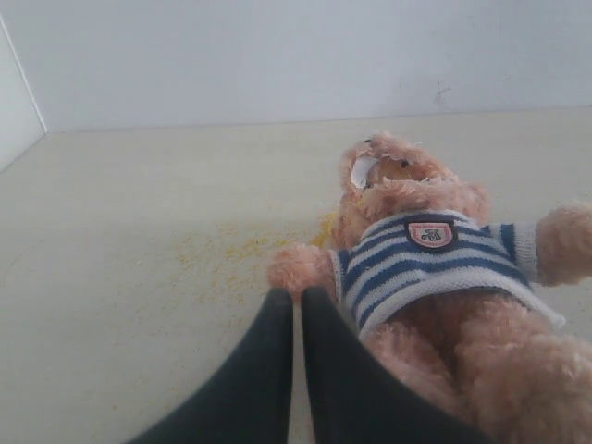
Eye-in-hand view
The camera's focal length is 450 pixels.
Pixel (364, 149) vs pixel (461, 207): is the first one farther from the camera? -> yes
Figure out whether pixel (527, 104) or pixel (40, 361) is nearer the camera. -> pixel (40, 361)
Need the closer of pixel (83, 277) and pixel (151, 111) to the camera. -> pixel (83, 277)
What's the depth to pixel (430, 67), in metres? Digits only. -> 0.616
